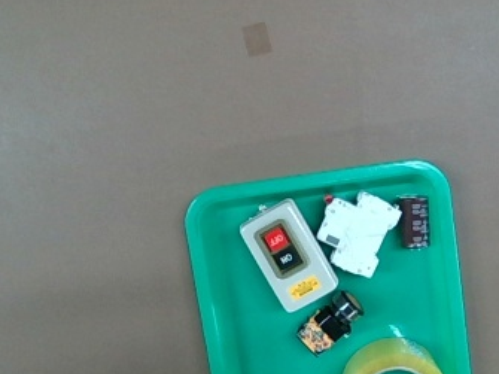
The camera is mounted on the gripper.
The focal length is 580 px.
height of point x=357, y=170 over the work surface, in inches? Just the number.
0.6
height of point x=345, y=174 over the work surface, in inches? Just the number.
0.6
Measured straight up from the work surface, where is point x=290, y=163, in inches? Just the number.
0.0
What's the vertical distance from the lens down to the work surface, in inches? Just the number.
23.3
